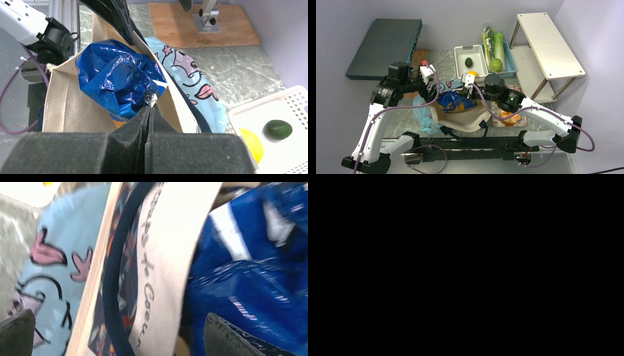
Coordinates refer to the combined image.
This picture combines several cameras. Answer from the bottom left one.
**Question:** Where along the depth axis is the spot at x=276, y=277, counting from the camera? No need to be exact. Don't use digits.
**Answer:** Fifteen centimetres

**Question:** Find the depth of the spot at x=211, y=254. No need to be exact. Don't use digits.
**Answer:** Sixteen centimetres

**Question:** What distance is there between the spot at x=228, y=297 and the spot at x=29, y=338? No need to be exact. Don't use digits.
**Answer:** Eleven centimetres

